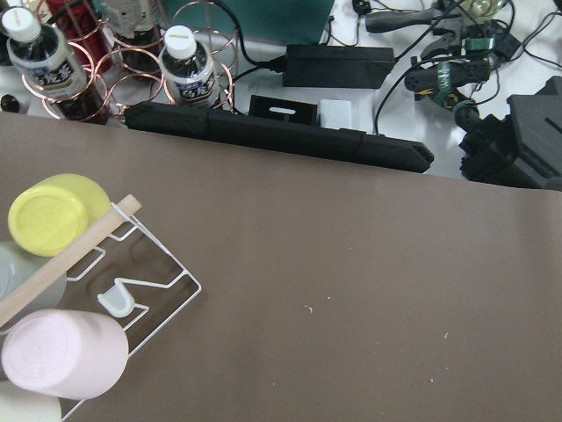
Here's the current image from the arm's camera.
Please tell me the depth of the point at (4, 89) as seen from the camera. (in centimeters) about 60.6 cm
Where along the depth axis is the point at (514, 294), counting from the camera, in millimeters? about 508 mm
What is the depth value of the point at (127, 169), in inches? about 19.6 in
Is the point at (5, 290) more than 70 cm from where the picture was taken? nope
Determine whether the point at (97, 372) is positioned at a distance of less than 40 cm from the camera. yep
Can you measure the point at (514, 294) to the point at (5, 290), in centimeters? about 53.8 cm
